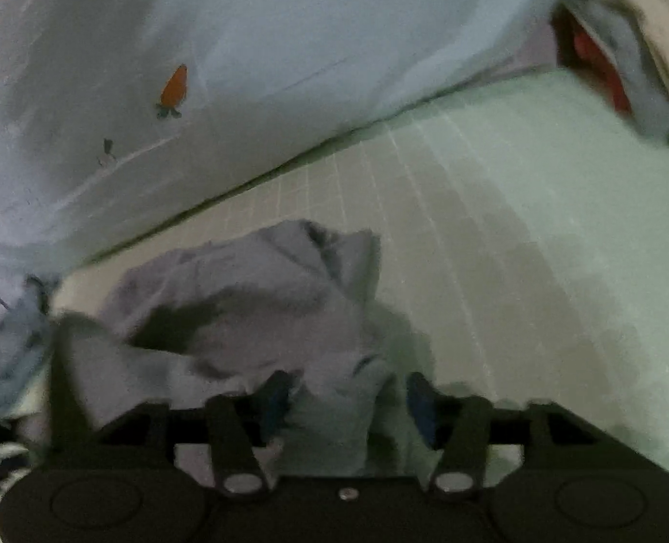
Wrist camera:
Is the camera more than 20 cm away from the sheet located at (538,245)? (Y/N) Y
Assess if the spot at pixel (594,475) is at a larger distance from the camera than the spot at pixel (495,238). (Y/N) N
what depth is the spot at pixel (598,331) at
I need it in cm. 18.8
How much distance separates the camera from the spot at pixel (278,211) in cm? 41.0
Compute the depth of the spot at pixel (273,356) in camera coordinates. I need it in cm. 21.7
